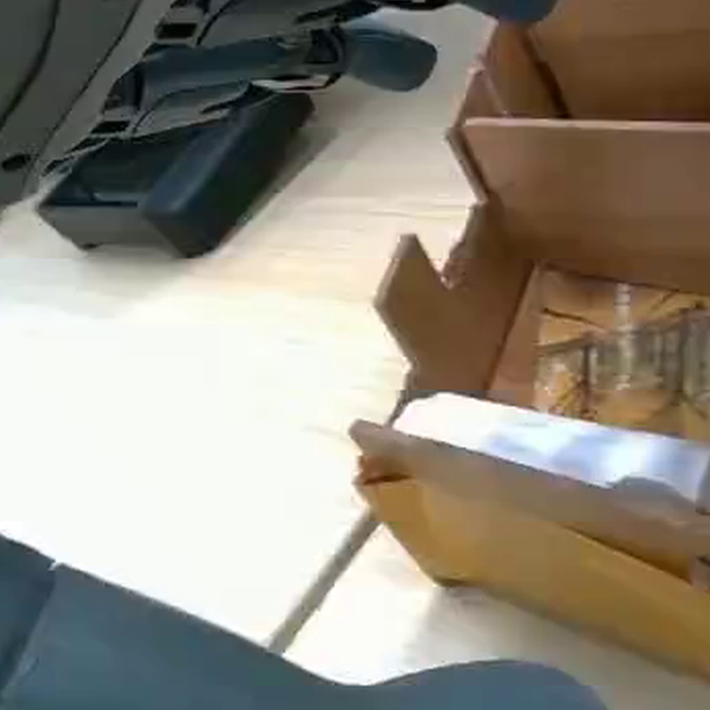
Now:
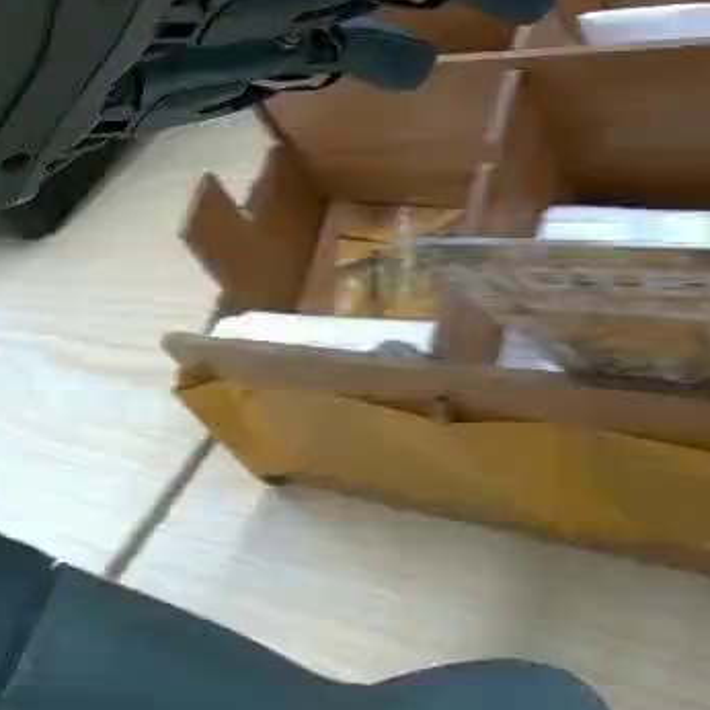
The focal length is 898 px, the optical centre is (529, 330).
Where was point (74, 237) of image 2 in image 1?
[232, 259]
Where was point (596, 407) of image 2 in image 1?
out of view
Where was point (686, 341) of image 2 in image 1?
out of view
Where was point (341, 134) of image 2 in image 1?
[563, 198]
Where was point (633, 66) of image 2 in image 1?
out of view
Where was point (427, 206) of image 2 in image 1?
[655, 287]
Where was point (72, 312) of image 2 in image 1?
[228, 343]
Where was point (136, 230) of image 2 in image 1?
[296, 259]
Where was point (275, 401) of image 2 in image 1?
[476, 513]
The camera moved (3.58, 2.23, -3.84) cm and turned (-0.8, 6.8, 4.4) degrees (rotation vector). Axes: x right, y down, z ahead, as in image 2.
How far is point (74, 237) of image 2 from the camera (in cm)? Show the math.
Same point in image 1: (232, 259)
Lens distortion: small
With the camera's turn undone = (232, 259) rotated by (0.8, -6.8, -4.4) degrees = (103, 271)
Parallax in y = 271 - 237 = 34 px
Pixels from centre = 271 - 330 = -59 px
Depth = (focal length * move down - pixels from centre * move ahead) / parallax = (898 * 2.23 - (-59) * (-3.84)) / 34 = (2002.54 - 226.56) / 34 = 1775.98 / 34 = 52.2 cm
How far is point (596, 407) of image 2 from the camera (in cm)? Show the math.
Same point in image 1: out of view, so can't triangulate
Estimated depth ~ 18.2 cm
